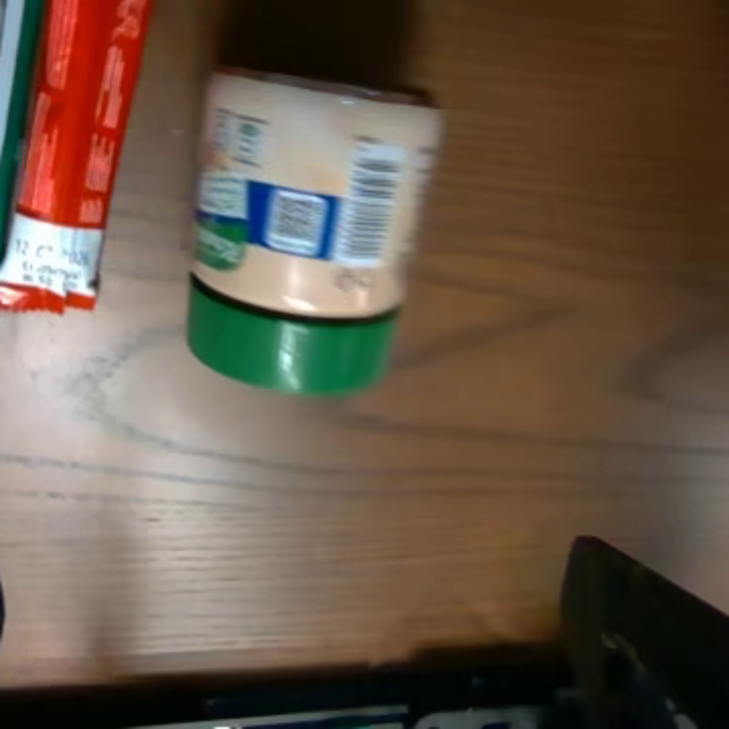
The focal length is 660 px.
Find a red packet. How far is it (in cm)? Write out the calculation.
Pixel: (45, 235)
Edges: (26, 146), (115, 163)
Span in pixels = √((115 - 26)² + (163 - 146)²) = 91 px
True span ≈ 2.7 cm
Distance = focal length · true span / span in pixels = 660 · 2.7 / 91 = 19.6 cm
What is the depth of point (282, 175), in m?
0.163
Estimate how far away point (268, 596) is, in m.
0.308
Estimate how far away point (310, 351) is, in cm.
18.4
